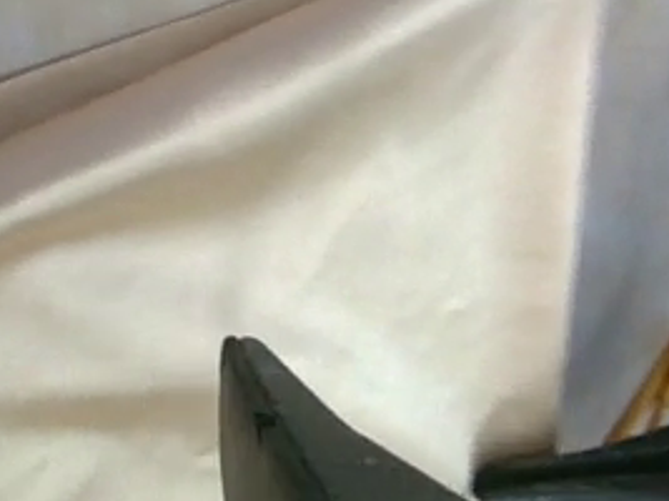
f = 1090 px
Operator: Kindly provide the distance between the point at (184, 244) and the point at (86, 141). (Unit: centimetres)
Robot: Approximately 4.3 centimetres.
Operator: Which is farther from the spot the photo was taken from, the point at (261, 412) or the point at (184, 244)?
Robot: The point at (184, 244) is further away.
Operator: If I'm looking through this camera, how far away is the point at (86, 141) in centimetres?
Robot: 21.9 centimetres, roughly.
